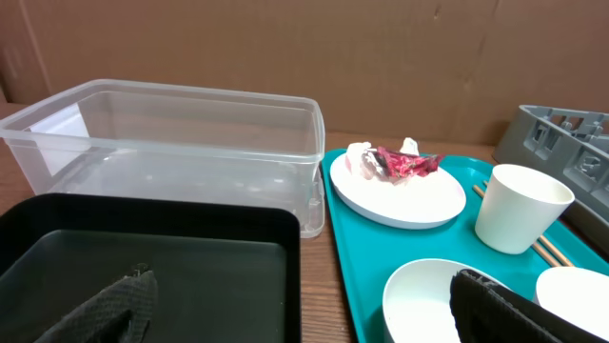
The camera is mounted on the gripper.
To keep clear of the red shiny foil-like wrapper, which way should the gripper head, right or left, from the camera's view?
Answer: Left
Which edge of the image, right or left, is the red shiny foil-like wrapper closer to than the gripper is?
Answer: Right
